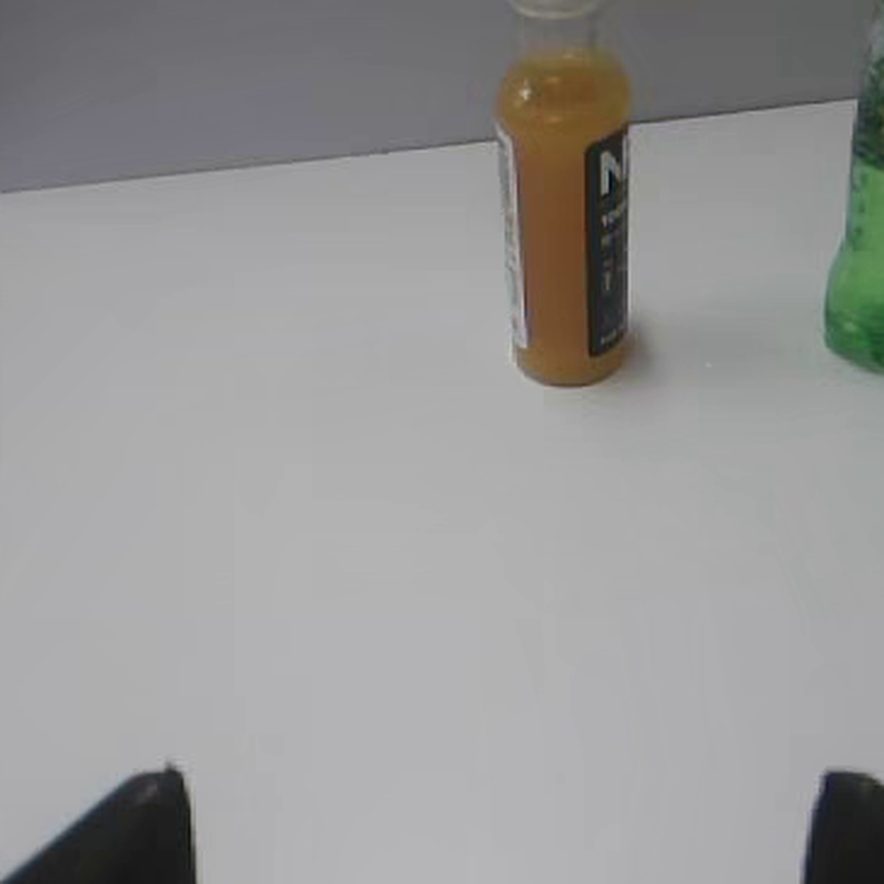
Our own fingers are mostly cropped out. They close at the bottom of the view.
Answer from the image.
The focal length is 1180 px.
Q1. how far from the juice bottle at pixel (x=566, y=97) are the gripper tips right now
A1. 336 mm.

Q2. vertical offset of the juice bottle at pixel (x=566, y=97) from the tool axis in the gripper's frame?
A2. 74 mm up.

